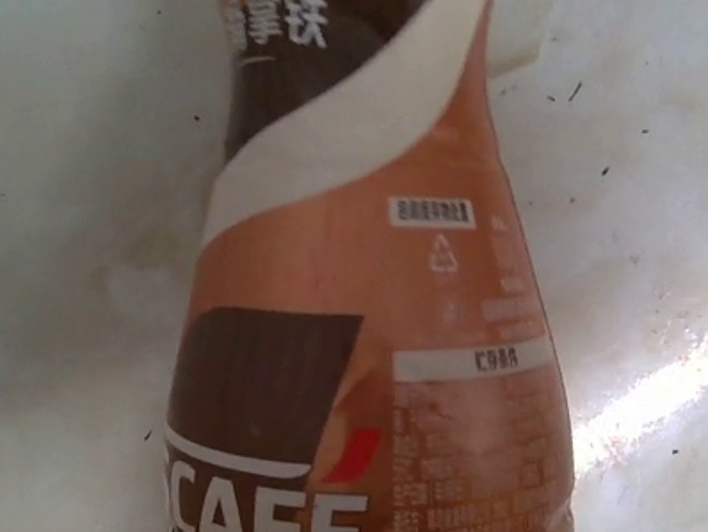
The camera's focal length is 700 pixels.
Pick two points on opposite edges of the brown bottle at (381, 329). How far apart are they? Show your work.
Real size: about 4.7 cm
Opposite edges: (184, 329), (548, 329)
Apparent size = 548 - 184 = 364 px
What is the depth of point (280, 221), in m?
0.081
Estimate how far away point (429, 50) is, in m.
0.085
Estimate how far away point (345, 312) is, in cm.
7.8
